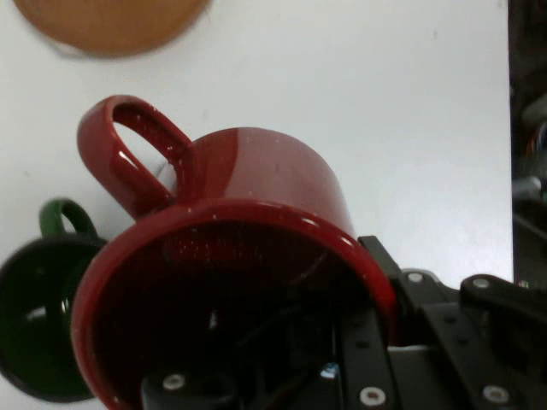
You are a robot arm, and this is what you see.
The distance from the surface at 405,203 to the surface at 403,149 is 1.5 inches.
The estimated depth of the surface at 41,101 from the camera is 14.4 inches.
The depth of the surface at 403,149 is 14.0 inches.
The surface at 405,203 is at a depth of 14.0 inches.
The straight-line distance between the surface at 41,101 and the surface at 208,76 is 4.7 inches.
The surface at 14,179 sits 14.2 inches from the camera.
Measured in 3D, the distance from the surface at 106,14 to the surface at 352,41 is 6.6 inches.
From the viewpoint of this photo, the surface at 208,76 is 14.3 inches away.
